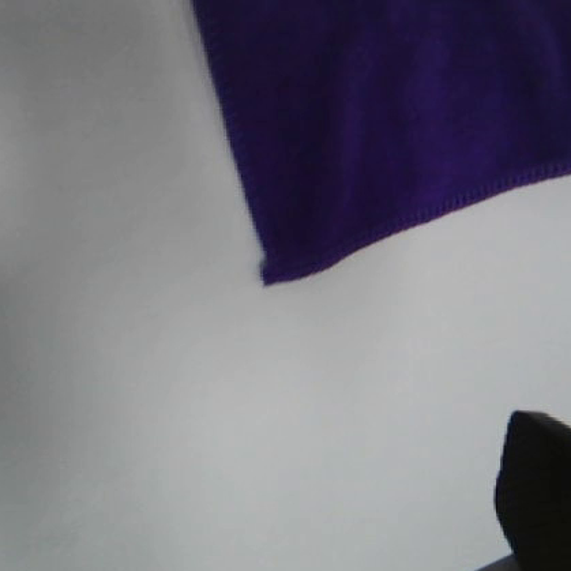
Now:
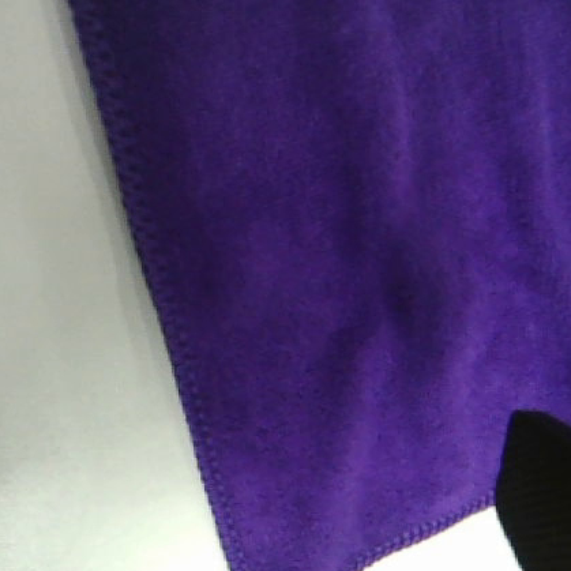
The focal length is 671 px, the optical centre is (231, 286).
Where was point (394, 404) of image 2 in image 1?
[377, 99]
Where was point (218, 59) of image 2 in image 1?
out of view
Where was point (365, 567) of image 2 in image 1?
[364, 245]
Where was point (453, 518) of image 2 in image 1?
[435, 211]
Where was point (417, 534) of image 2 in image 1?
[405, 221]
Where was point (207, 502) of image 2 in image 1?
[237, 171]
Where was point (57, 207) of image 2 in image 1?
out of view
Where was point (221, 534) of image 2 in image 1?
[248, 196]
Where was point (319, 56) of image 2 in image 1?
out of view
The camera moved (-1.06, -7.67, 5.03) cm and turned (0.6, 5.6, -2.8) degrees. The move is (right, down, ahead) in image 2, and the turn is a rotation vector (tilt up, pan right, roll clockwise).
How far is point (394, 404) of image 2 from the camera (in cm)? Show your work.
Match in image 1: (377, 99)
Lens distortion: small
Without the rotation = (377, 99) rotated by (-0.6, -5.6, 2.8) degrees = (318, 115)
Parallax in y = 115 − 404 = -289 px
Pixels from centre = 115 − 286 = -171 px
Depth = (focal length × move down − pixels from centre × move ahead) ÷ parallax = (671 × (-7.67) − (-171) × 5.03) ÷ (-289) = (-5146.57 − (-860.13)) ÷ (-289) = -4286.44 ÷ (-289) = 14.8 cm
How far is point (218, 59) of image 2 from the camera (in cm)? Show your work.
Match in image 1: out of view, so can't triangulate
Depth by eye ≈ 11.5 cm
